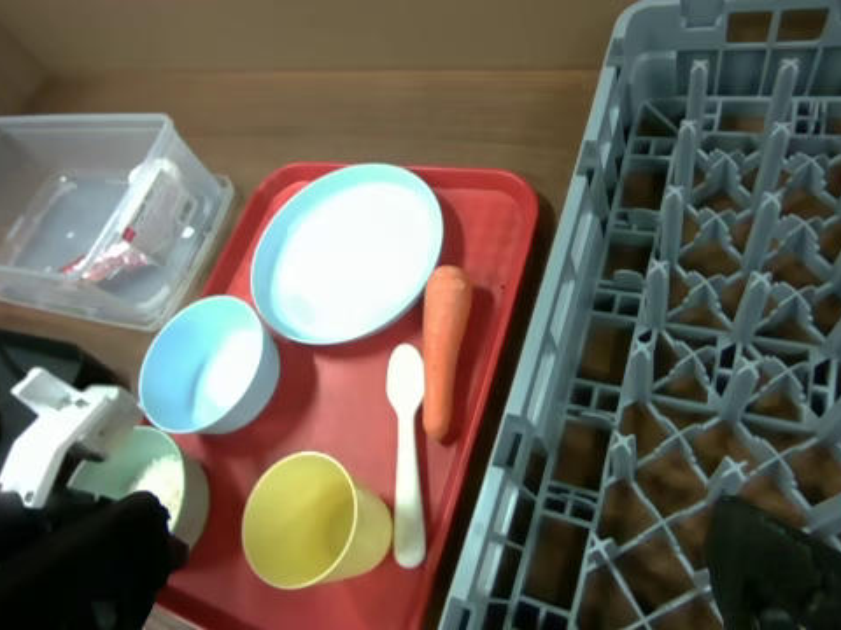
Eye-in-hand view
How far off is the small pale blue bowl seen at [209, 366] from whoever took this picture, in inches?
It's roughly 20.1 inches from the lens.

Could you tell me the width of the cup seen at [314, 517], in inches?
I'd say 3.2 inches.

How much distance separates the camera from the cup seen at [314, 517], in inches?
Looks like 14.6 inches.

